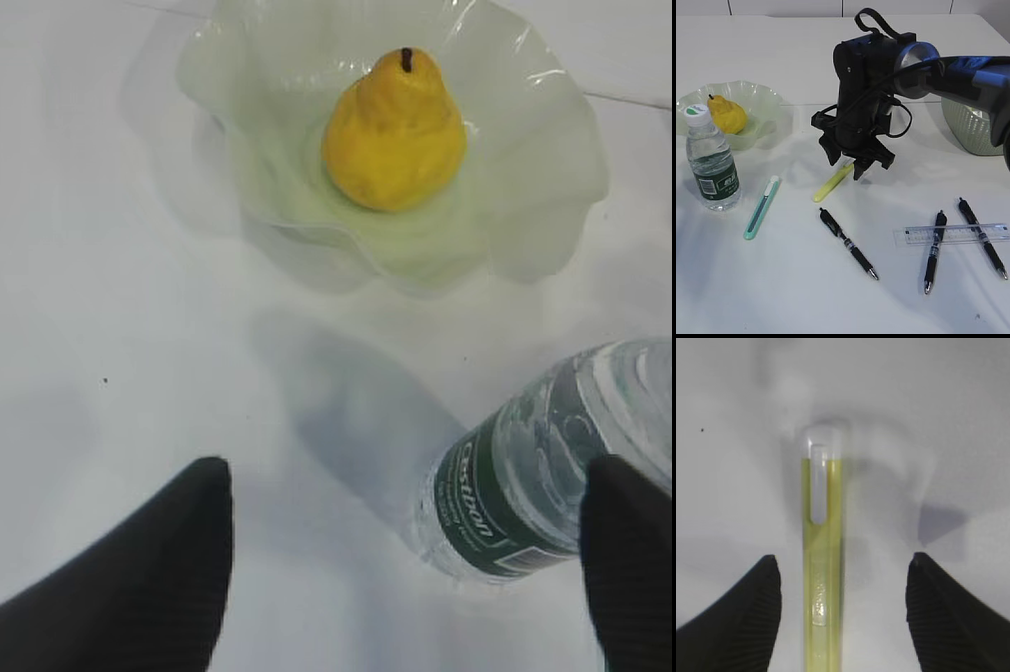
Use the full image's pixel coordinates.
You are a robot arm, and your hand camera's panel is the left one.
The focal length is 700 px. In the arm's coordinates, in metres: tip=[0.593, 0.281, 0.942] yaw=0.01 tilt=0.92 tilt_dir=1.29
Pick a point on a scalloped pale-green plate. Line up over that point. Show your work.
Scalloped pale-green plate: at (539, 185)
Going straight down, the gripper lands at: (233, 617)
Gap right in the picture ≈ 0.139 m
Gap up in the picture ≈ 0.231 m
Picture right, in the arm's axes = (cos(yaw), sin(yaw)) = (cos(0.01), sin(0.01)) = (1.000, 0.010)
Picture up, in the arm's axes = (-sin(yaw), cos(yaw)) = (-0.010, 1.000)
Move = gap right · picture right + gap up · picture up = 0.139 · (1.000, 0.010) + 0.231 · (-0.010, 1.000) = (0.137, 0.232) m
Target = tip + move = (0.593, 0.281) + (0.137, 0.232) = (0.730, 0.513) m
Length of the move = √(0.137² + 0.232²) = 0.269 m
Lined up to begin with (within 0.02 m)? 0.269 ≥ 0.02, so no
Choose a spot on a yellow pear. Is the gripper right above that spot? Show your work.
Yellow pear: at (393, 131)
Going straight down, the gripper lands at: (233, 617)
Gap right in the picture ≈ 0.038 m
Gap up in the picture ≈ 0.206 m
Picture right, in the arm's axes = (cos(yaw), sin(yaw)) = (cos(0.01), sin(0.01)) = (1.000, 0.010)
Picture up, in the arm's axes = (-sin(yaw), cos(yaw)) = (-0.010, 1.000)
Move = gap right · picture right + gap up · picture up = 0.038 · (1.000, 0.010) + 0.206 · (-0.010, 1.000) = (0.036, 0.206) m
Target = tip + move = (0.593, 0.281) + (0.036, 0.206) = (0.629, 0.487) m
Length of the move = √(0.036² + 0.206²) = 0.209 m
Lined up (within 0.02 m)? 0.209 ≥ 0.02, so no
